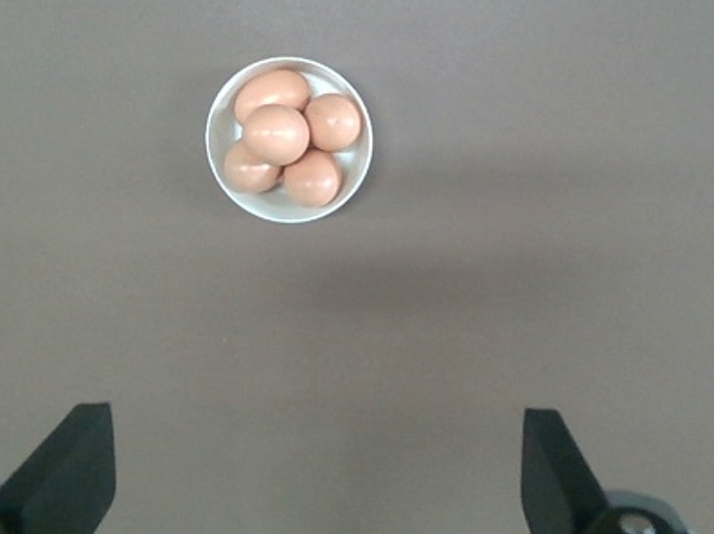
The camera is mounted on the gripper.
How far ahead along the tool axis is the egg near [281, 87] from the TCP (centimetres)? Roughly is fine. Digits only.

35

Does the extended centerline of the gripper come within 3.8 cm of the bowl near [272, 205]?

Nope

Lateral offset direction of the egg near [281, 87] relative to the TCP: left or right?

left

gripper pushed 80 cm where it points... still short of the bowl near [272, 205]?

Nope

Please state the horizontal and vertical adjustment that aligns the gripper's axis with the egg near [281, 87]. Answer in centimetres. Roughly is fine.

5 to the left, then 8 up

